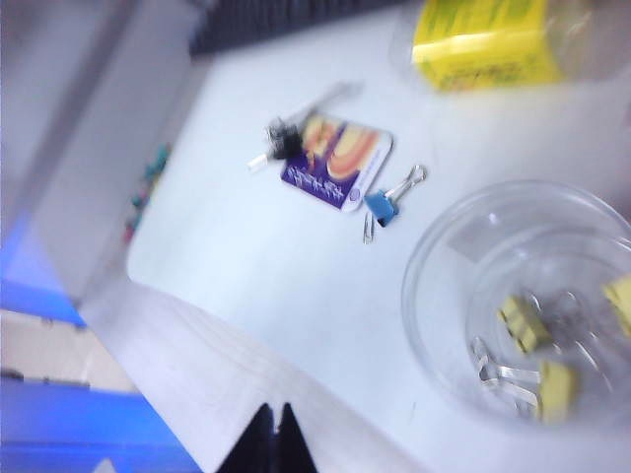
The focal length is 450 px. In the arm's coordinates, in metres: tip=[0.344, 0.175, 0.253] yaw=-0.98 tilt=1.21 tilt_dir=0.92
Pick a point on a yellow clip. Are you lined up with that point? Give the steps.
Yellow clip: at (528, 332)
Where the gripper would land, going straight down: (546, 466)
Offset right in the picture ≈ 0.009 m (measured parallel to the ground, though from here the point appears left of the landing spot)
Offset up in the picture ≈ 0.058 m
Picture right, in the arm's axes = (cos(yaw), sin(yaw)) = (cos(-0.98), sin(-0.98)) = (0.557, -0.830)
Picture up, in the arm's axes = (-sin(yaw), cos(yaw)) = (0.830, 0.557)
Move = offset right × picture right + offset up × picture up = 0.009 × (0.557, -0.830) + 0.058 × (0.830, 0.557) = (0.053, 0.025) m
New position = tip + move = (0.344, 0.175) + (0.053, 0.025) = (0.397, 0.200) m
Length of the move = √(0.053² + 0.025²) = 0.059 m
Lined up (within 0.02 m)? 0.059 ≥ 0.02, so no
